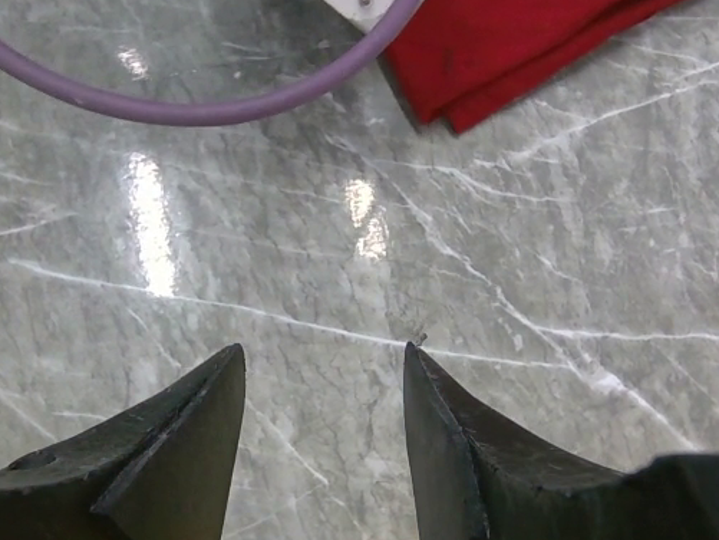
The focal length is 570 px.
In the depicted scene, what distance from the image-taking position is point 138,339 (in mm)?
319

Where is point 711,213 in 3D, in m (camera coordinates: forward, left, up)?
(0.341, -0.209, 0.034)

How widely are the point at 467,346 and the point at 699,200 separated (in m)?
0.166

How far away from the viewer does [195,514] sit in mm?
100

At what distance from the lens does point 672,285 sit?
0.333m

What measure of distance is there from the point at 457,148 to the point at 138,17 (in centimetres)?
21.3

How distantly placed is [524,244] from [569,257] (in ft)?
0.089

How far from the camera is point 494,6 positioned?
1.102ft

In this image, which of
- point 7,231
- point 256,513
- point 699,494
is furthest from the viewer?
point 7,231

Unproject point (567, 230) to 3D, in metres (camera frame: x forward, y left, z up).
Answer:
(0.337, -0.122, 0.023)

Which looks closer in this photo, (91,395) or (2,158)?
(91,395)

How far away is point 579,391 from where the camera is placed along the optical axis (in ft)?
1.057

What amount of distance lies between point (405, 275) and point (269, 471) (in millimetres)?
135

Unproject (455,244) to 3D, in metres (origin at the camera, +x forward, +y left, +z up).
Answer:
(0.333, -0.056, 0.015)

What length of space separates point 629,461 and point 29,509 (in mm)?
336

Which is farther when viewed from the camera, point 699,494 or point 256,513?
point 256,513

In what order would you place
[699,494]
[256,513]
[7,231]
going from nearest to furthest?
1. [699,494]
2. [256,513]
3. [7,231]

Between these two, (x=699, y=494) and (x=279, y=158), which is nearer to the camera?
(x=699, y=494)

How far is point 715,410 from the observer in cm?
32.3

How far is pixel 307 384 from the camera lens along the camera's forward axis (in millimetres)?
318

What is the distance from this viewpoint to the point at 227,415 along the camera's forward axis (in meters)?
0.128

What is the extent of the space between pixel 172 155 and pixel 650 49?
300 millimetres

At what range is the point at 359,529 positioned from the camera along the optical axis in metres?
0.306
